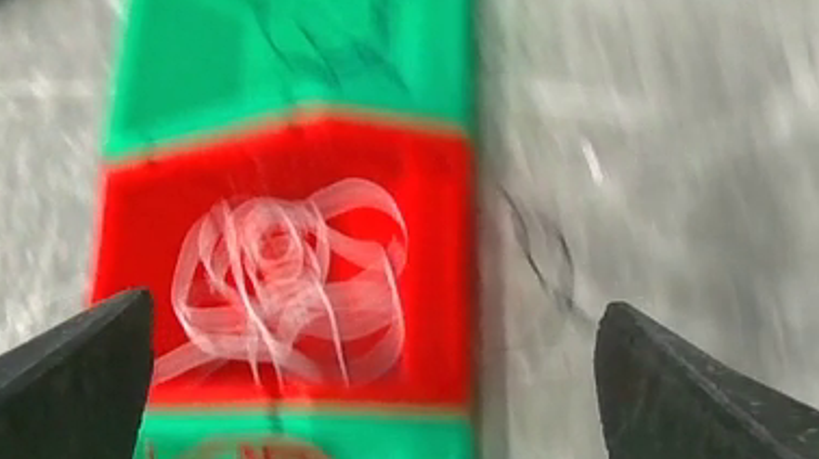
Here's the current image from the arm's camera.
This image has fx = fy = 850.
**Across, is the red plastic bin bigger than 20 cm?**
no

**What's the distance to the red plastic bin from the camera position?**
The red plastic bin lies at roughly 42.5 cm from the camera.

